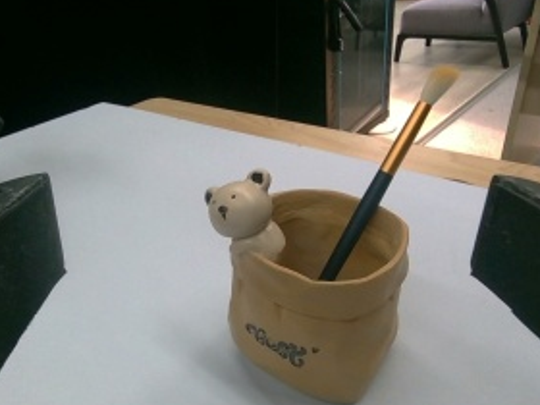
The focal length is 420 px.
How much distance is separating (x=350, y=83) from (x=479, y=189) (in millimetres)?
1519

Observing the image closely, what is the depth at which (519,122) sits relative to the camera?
4.604 ft

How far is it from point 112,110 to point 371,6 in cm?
143.1

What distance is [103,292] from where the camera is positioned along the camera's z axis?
10.90 inches

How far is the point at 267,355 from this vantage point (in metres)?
0.198

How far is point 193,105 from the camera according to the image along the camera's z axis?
0.686 metres

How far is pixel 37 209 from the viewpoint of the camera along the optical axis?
0.252 ft

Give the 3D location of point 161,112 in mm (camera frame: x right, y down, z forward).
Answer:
(-175, -143, 660)

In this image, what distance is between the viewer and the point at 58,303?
0.885 feet

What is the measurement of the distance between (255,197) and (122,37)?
136.2 cm

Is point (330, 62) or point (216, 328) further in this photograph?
point (330, 62)

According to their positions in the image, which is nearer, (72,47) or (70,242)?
(70,242)

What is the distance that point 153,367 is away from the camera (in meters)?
0.222

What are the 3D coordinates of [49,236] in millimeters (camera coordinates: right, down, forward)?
(-44, 7, 80)

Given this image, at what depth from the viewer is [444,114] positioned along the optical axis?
227.3 cm

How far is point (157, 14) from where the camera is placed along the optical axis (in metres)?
1.433

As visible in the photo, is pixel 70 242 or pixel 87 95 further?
pixel 87 95

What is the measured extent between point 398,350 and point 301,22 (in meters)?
1.390

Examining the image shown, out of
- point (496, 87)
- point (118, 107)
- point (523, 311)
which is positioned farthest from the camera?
point (496, 87)

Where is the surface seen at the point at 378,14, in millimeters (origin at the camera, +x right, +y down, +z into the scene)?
(459, -799, 1805)

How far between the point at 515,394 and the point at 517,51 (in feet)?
11.829

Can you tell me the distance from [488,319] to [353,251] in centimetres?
8.7

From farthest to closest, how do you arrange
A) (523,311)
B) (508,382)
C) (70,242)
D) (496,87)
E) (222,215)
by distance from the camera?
(496,87) → (70,242) → (508,382) → (222,215) → (523,311)
